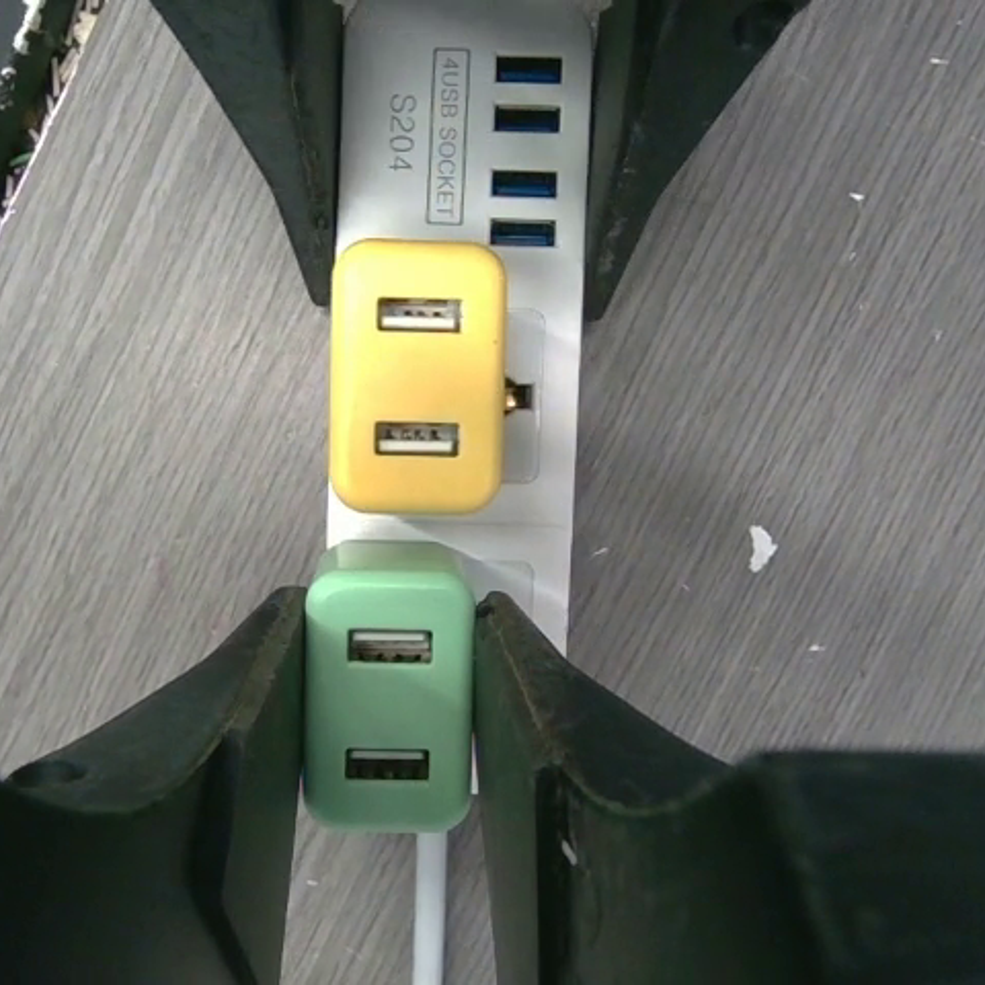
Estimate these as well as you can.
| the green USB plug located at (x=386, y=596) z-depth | 5.1 inches |
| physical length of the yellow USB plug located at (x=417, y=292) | 1.5 inches |
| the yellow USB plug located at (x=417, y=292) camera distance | 5.0 inches |
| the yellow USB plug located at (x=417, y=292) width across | 1.0 inches |
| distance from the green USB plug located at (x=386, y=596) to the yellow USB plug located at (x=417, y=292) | 1.7 inches |
